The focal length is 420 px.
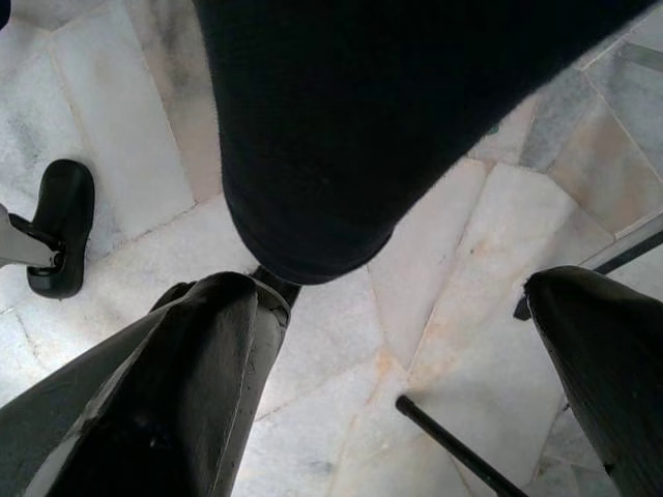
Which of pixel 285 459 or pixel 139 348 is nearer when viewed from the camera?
pixel 139 348

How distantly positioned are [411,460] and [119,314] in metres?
0.517

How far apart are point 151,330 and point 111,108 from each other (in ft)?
2.046

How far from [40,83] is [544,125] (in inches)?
29.55

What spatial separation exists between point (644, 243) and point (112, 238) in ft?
2.366

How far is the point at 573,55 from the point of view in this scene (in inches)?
3.00

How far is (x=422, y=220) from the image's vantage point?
0.641m

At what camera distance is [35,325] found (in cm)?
60.8

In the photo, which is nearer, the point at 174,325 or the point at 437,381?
the point at 174,325

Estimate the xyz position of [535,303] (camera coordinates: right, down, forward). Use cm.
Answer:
(5.0, 1.5, 9.9)

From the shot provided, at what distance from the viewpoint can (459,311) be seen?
0.659 metres

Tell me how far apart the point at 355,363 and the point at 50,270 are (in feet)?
1.509

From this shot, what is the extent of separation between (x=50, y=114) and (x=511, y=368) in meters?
0.802

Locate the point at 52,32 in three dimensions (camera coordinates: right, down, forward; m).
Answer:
(-0.384, -0.292, 0.575)

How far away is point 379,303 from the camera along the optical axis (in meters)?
0.645

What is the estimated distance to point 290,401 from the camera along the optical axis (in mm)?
648

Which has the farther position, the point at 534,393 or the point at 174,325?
the point at 534,393

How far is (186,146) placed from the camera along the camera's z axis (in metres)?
0.600

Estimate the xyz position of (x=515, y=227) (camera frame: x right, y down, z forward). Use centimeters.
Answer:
(29.9, -2.4, 65.8)

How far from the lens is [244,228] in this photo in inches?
6.11

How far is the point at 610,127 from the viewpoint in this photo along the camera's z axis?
2.167 feet
